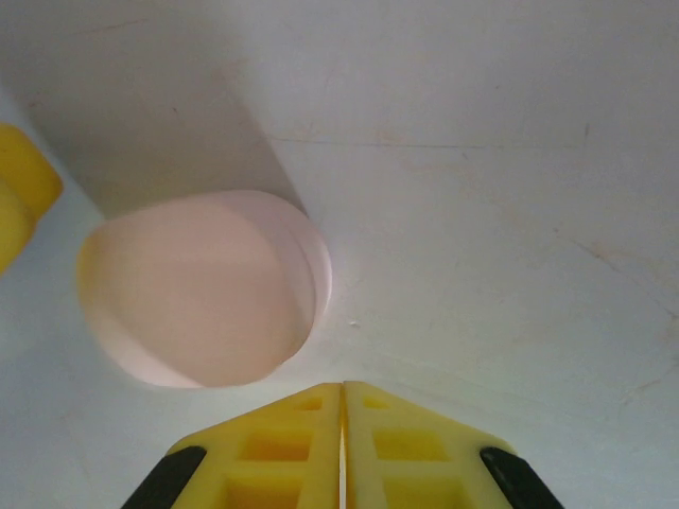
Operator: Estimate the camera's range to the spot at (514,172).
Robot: The depth is 0.078 m.
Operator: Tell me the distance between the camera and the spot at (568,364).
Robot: It's roughly 0.084 m from the lens.
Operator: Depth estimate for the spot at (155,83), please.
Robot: Roughly 0.103 m from the viewpoint.
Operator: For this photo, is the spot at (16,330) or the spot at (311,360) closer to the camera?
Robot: Closer: the spot at (311,360)
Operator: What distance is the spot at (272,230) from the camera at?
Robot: That's 0.096 m.
